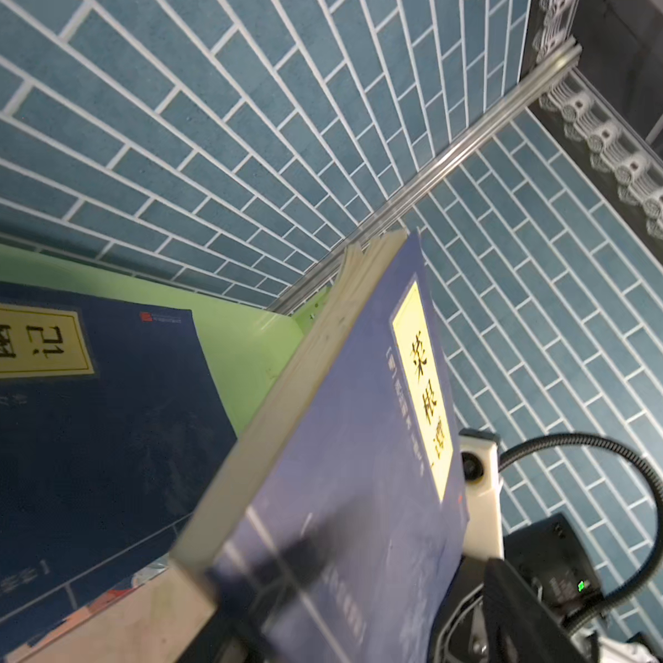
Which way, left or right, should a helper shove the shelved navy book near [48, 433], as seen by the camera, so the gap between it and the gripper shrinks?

right

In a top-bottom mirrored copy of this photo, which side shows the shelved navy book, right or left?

left

